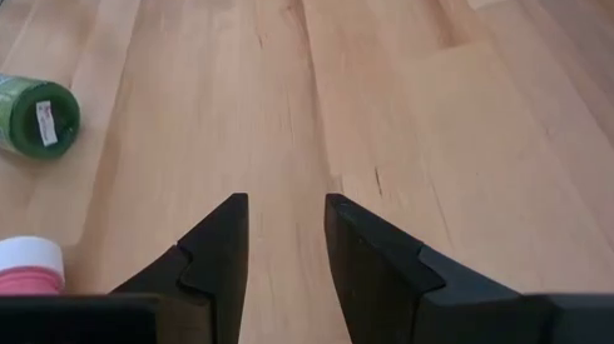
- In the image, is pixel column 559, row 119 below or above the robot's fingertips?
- Above.
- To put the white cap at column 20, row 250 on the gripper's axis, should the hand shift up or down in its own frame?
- Down.
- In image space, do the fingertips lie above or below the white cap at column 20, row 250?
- Above.
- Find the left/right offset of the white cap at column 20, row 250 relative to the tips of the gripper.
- Left: 11.7 cm.
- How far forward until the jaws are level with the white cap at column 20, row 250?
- ~5.9 cm.
